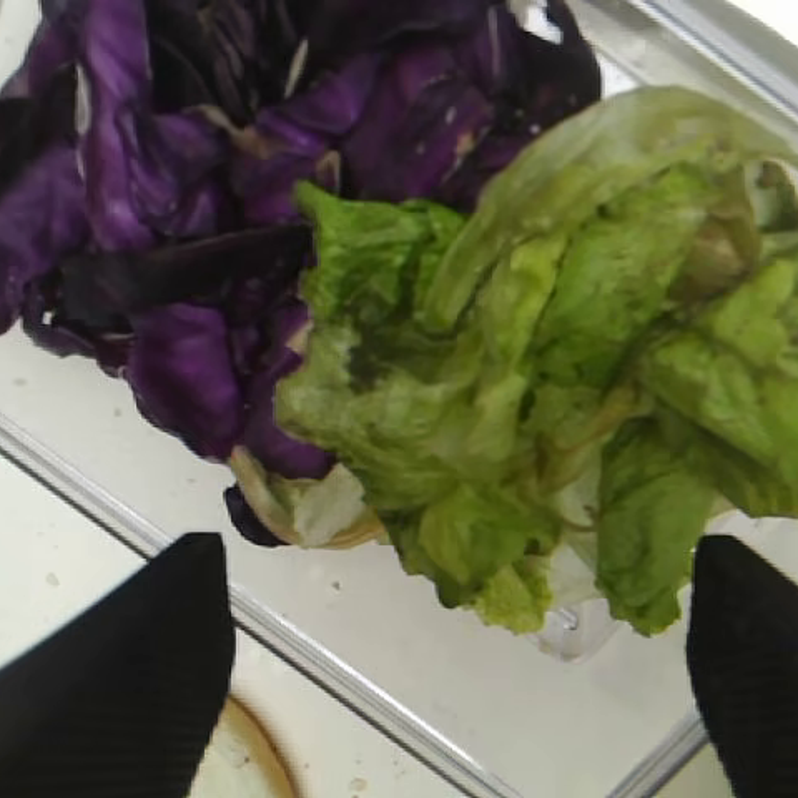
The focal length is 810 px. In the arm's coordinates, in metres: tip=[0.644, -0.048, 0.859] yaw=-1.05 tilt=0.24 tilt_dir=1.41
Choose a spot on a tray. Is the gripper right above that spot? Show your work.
Tray: at (514, 722)
Going straight down, the gripper lands at: (496, 501)
Offset right in the picture ≈ 0.000 m
Offset up in the picture ≈ -0.078 m
Picture right, in the arm's axes = (cos(yaw), sin(yaw)) = (cos(-1.05), sin(-1.05)) = (0.498, -0.867)
Picture up, in the arm's axes = (-sin(yaw), cos(yaw)) = (0.867, 0.498)
Move = offset right · picture right + offset up · picture up = 0.000 · (0.498, -0.867) + (-0.078) · (0.867, 0.498) = (-0.068, -0.039) m
New position = tip + move = (0.644, -0.048) + (-0.068, -0.039) = (0.576, -0.087) m
Distance to move = √((-0.068)² + (-0.039)²) = 0.078 m
Lined up (within 0.02 m)? 0.078 ≥ 0.02, so no
